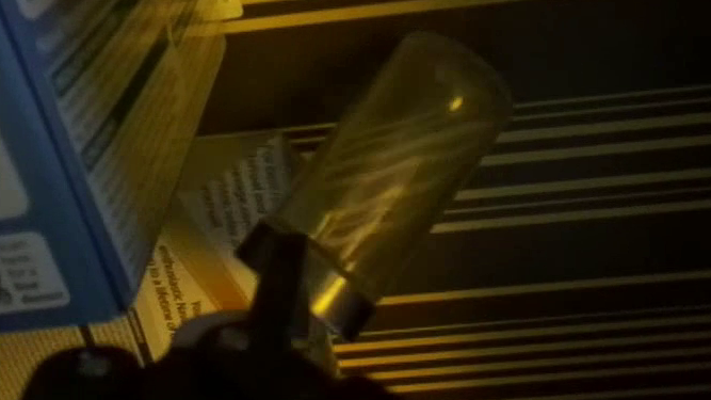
(1) Say whether pixel (x=43, y=192) is located less than 100 mm from the camera that shot this. Answer yes or no.
Solution: no
(2) Work out how far pixel (x=635, y=230) is from the camera's viewpoint.
Solution: 298 mm
(3) Find the real distance, not the image one, between pixel (x=536, y=9) and pixel (x=43, y=192).
Solution: 172 mm
(4) quick q: pixel (x=575, y=299) under 700 mm from the cam? Answer yes or no.
Solution: yes
(5) Camera-to-pixel (x=618, y=352) range?
Solution: 335 mm
(6) Between pixel (x=536, y=9) and pixel (x=89, y=293), which is nearer the lens?
Solution: pixel (x=89, y=293)
